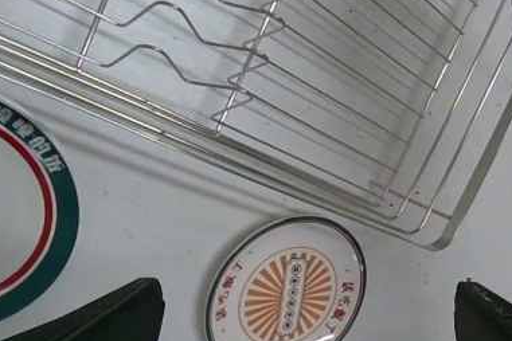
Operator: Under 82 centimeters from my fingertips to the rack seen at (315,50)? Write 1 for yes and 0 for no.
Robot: 1
